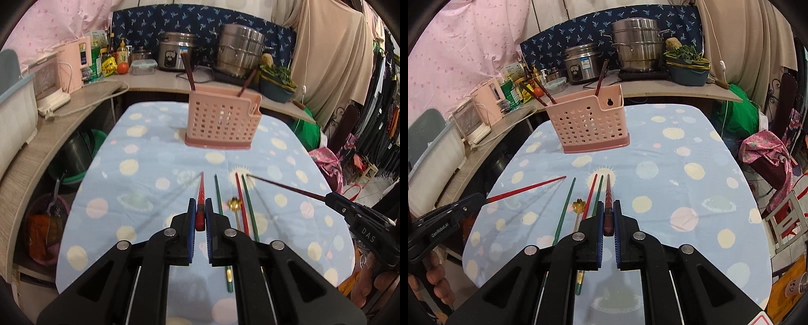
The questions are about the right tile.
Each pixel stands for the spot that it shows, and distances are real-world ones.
How far are point column 528, row 195 and point column 673, row 52 from each other? Roughly is fine. 0.83 meters
How far are point column 636, row 245 and point column 556, row 119 from each other? Roughly is fine. 0.36 meters
How far are point column 678, row 219 and point column 589, row 233 from each other? Roughly is fine. 0.20 meters
nearer the camera? point column 636, row 245 or point column 673, row 52 Point column 636, row 245
Let me know the depth of point column 556, row 119. Roughly is fine. 0.36 meters
Given point column 632, row 144 and point column 528, row 195, return the one closer to the camera. Point column 528, row 195
